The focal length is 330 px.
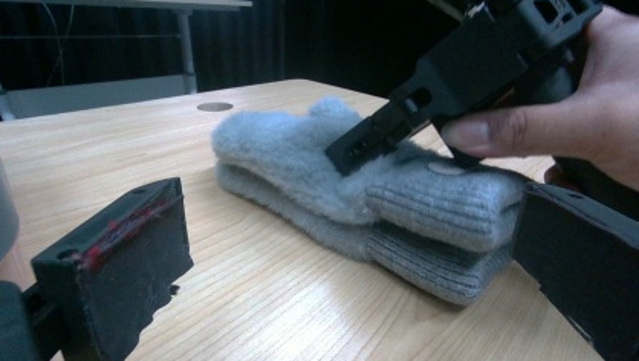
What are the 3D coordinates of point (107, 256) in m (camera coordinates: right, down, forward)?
(-0.038, 0.014, 0.059)

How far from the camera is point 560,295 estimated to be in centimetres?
7.7

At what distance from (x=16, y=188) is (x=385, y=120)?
0.915ft

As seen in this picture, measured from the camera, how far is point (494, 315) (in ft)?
0.542

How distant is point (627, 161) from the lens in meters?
0.134

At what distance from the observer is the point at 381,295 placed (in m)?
0.173

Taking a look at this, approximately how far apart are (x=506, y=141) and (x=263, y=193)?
154 millimetres

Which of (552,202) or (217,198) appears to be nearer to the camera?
(552,202)

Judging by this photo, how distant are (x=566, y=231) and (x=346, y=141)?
0.411ft

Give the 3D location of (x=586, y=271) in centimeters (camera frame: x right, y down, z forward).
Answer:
(5.7, 1.9, 7.0)

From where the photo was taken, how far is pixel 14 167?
0.908ft

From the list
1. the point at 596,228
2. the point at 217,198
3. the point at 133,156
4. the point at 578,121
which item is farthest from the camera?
the point at 133,156

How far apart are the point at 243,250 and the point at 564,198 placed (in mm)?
164

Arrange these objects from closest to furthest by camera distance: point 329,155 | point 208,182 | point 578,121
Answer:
point 578,121, point 329,155, point 208,182

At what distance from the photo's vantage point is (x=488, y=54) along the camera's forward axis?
5.07 inches

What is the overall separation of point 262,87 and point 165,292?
21.77 inches

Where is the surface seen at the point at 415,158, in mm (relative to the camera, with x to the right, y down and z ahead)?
(53, -12, 183)

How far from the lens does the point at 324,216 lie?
0.204 m

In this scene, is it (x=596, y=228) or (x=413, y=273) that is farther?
(x=413, y=273)

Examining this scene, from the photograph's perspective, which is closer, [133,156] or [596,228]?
[596,228]

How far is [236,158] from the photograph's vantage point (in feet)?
0.745

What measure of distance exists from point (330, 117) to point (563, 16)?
0.435ft

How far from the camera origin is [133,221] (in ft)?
0.220
